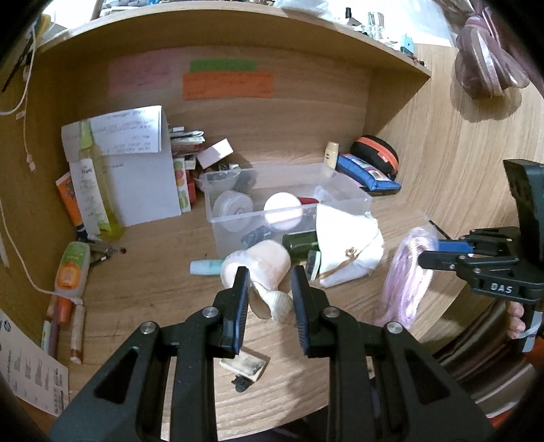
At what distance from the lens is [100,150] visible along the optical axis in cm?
23.8

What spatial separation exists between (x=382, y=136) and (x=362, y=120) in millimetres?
90

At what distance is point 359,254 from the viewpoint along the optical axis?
0.853 ft

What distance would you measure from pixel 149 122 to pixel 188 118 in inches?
7.25

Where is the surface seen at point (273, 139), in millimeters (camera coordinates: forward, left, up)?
(507, -3, 205)

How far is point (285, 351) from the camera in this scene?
0.187m

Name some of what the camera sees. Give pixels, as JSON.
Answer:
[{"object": "clear plastic bin", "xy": [289, 207]}, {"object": "cream seashell", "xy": [274, 301]}]

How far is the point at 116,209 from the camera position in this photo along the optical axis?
0.315 m

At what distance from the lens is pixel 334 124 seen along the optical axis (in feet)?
1.777

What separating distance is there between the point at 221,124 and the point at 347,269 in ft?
1.312

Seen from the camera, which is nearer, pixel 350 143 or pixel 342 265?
pixel 342 265

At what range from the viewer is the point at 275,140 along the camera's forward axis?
0.509 m

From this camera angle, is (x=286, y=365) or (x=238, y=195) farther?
(x=238, y=195)

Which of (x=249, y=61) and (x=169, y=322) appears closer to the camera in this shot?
(x=169, y=322)

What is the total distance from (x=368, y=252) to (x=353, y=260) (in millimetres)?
25

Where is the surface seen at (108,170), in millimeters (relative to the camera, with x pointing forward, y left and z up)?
(277, 288, 88)

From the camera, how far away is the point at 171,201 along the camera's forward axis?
14.23 inches

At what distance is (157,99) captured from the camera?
0.344m
